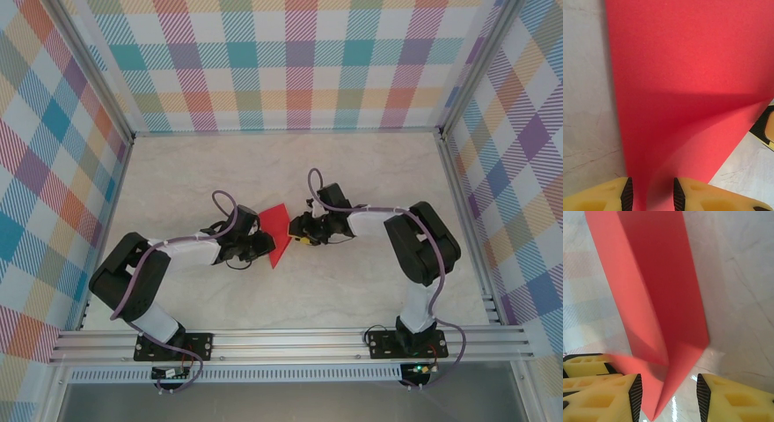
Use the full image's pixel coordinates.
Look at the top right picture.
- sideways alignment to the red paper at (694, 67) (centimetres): right 2
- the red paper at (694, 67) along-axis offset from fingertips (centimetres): 4
